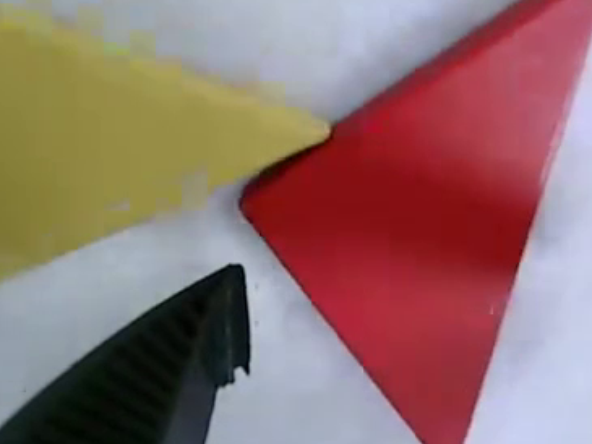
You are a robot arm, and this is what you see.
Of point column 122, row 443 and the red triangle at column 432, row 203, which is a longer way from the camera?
The red triangle at column 432, row 203.
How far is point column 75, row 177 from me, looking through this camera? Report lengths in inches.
Approximately 4.7 in.
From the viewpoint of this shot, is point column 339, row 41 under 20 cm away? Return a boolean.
True
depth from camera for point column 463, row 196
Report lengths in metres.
Approximately 0.117 m.
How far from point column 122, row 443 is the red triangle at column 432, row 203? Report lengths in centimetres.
Approximately 5.9 cm.
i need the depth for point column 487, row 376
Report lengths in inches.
Approximately 5.6 in.
